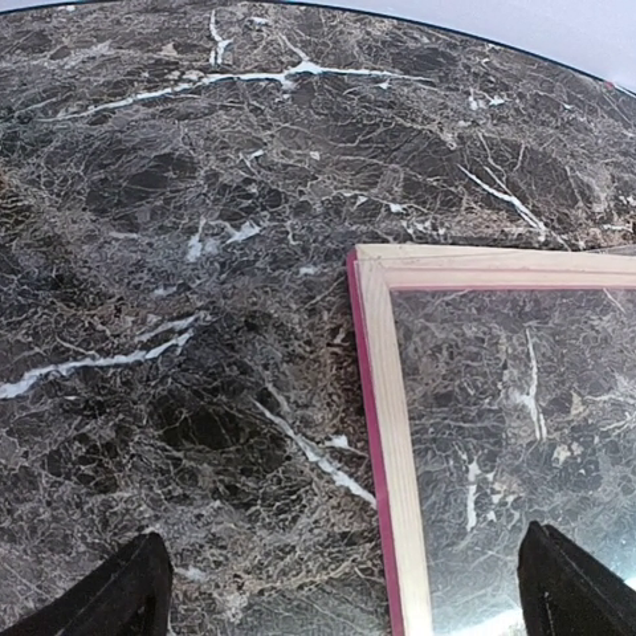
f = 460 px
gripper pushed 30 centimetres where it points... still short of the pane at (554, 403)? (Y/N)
N
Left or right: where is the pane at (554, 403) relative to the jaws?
Easy: right.
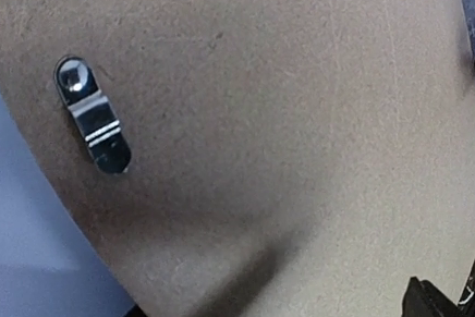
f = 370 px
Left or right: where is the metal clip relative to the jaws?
Easy: left.
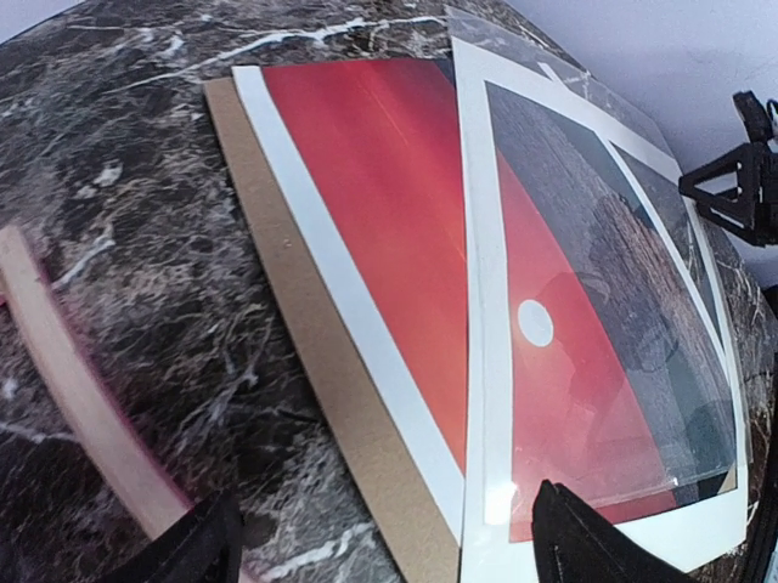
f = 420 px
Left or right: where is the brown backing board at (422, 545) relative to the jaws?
Easy: right.
